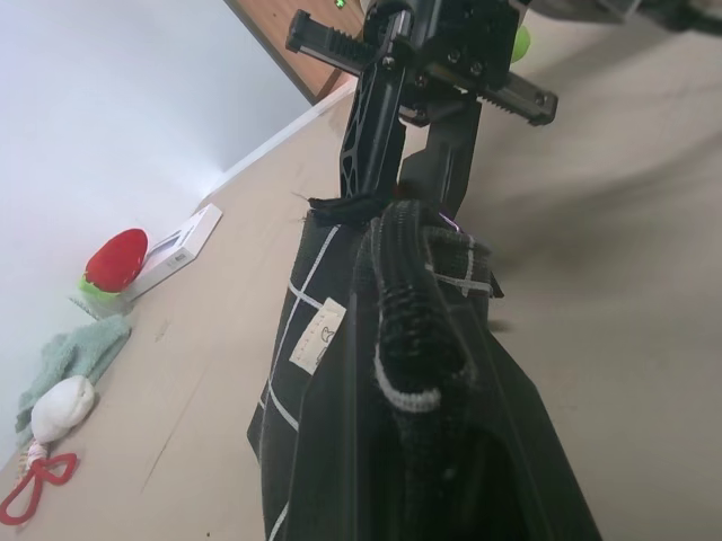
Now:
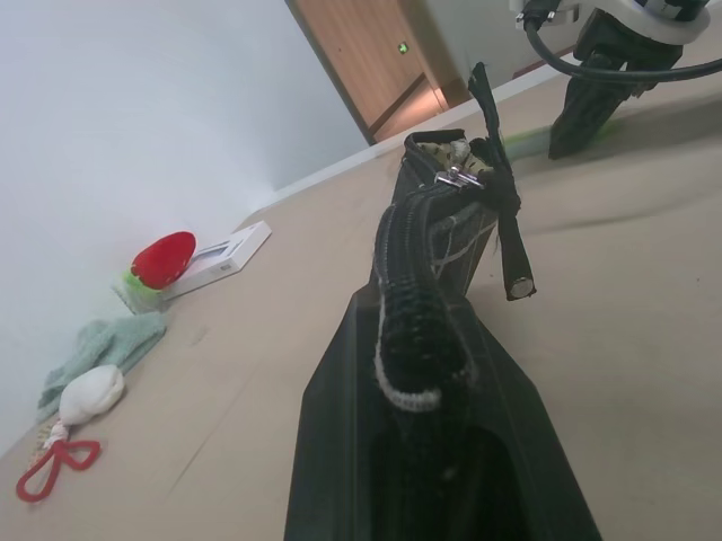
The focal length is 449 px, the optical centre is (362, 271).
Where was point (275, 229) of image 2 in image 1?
[226, 210]
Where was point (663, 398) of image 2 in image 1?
[583, 309]
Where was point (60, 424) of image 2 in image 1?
[36, 443]
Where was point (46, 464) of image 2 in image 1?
[28, 485]
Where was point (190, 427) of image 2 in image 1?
[158, 422]
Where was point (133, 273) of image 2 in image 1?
[87, 280]
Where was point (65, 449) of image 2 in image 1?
[44, 466]
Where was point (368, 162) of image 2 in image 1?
[312, 122]
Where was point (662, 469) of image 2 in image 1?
[583, 379]
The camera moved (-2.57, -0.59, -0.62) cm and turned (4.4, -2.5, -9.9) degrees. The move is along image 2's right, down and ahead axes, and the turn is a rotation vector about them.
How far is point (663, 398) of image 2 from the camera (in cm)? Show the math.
In image 1: (583, 309)
Lens distortion: small
With the camera's turn undone = (583, 309) rotated by (-4.4, 2.5, 9.9) degrees = (598, 386)
Disparity in x = 598 - 663 = -65 px
Pixels from centre = 598 - 362 = 236 px
Depth = (focal length × move right - pixels from centre × move ahead) / disparity = (449 × (-2.57) - 236 × (-0.62)) / (-65) = (-1153.93 - (-146.32)) / (-65) = -1007.61 / (-65) = 15.5 cm
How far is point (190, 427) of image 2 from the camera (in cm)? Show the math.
In image 1: (158, 422)
Lens distortion: small
With the camera's turn undone = (158, 422) rotated by (-4.4, 2.5, 9.9) degrees = (150, 421)
Disparity in x = 150 - 190 = -40 px
Pixels from centre = 150 - 362 = -212 px
Depth = (focal length × move right - pixels from centre × move ahead) / disparity = (449 × (-2.57) - (-212) × (-0.62)) / (-40) = (-1153.93 - 131.44) / (-40) = -1285.37 / (-40) = 32.1 cm
